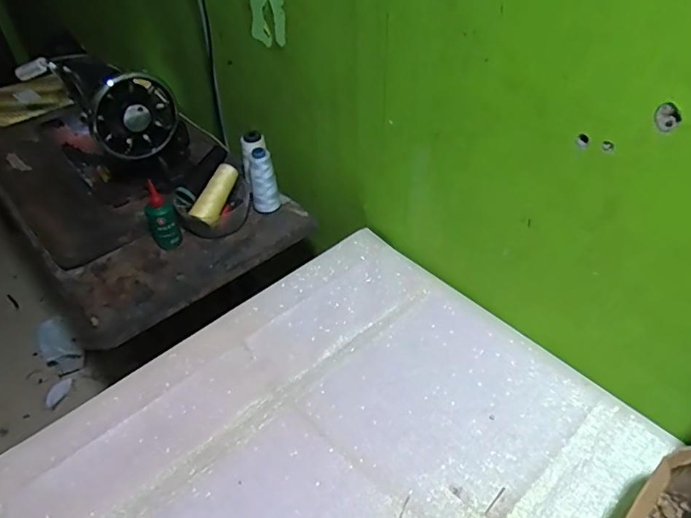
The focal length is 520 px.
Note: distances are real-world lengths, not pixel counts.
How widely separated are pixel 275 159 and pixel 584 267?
1.767ft

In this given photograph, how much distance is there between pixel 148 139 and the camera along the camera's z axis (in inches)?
32.64

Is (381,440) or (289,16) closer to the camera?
(381,440)

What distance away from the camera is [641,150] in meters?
0.455

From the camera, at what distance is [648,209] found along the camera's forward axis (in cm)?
47.8

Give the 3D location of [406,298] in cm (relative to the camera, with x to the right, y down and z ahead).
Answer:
(8.7, 5.6, 73.7)

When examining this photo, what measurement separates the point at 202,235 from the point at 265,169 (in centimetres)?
14.6

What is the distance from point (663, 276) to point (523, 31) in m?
0.270

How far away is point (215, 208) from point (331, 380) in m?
0.344

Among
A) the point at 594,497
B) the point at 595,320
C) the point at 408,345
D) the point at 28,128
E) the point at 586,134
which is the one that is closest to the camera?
the point at 586,134

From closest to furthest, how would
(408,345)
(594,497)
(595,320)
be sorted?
(594,497), (595,320), (408,345)

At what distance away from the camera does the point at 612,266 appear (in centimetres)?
54.2

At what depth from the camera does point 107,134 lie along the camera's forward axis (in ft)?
2.564

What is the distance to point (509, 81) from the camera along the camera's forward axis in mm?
519

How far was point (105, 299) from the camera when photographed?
0.767m

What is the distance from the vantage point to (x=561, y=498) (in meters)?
0.537

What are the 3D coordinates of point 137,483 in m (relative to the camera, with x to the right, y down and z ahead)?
(-0.228, 0.246, 0.564)

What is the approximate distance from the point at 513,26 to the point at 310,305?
427 mm

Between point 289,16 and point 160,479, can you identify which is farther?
point 289,16

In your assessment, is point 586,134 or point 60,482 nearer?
point 586,134

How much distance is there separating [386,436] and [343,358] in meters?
0.122

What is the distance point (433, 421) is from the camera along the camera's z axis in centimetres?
60.3

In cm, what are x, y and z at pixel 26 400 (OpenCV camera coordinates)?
(-90.5, 40.2, 146.4)
